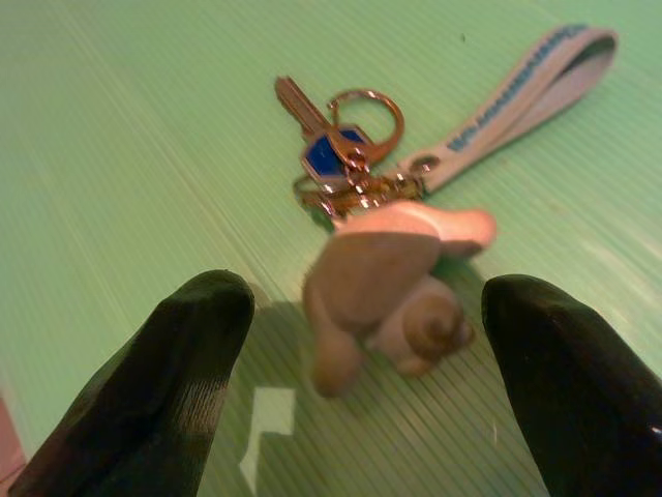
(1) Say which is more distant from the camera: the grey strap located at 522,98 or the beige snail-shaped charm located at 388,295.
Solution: The grey strap.
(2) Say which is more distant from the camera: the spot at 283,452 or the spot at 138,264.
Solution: The spot at 138,264.
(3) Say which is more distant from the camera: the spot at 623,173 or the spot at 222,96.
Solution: The spot at 222,96.
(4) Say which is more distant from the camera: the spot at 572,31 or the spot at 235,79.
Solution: The spot at 235,79.
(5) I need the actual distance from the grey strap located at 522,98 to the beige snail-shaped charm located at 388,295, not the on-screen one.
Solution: 3.0 inches.
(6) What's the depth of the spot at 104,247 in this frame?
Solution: 5.9 inches.
